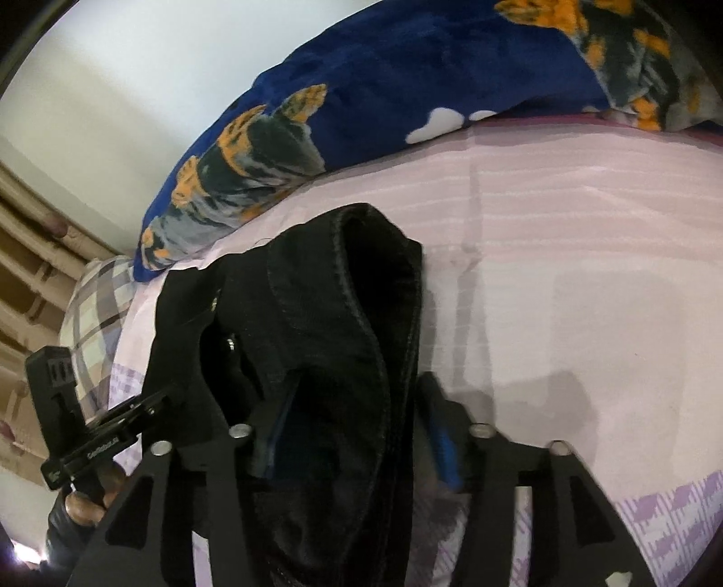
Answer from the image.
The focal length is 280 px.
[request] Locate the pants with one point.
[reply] (x=325, y=317)
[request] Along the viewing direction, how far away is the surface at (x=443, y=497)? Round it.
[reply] Roughly 4 in
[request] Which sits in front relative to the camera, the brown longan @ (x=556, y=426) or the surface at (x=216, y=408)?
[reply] I don't see the brown longan anywhere in the frame.
